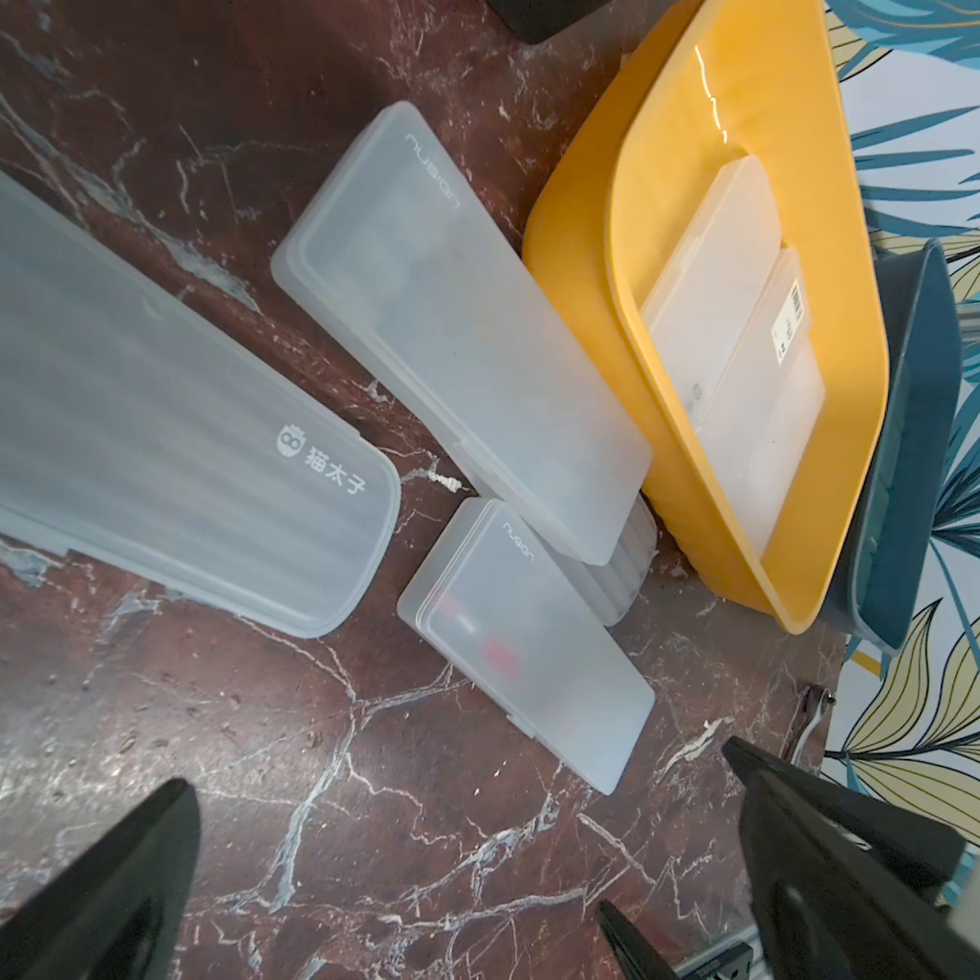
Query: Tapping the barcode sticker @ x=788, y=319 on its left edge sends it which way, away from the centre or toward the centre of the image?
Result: away from the centre
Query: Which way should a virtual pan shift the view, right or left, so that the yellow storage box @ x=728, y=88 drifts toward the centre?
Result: right
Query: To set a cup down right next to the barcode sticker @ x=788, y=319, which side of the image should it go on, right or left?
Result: right
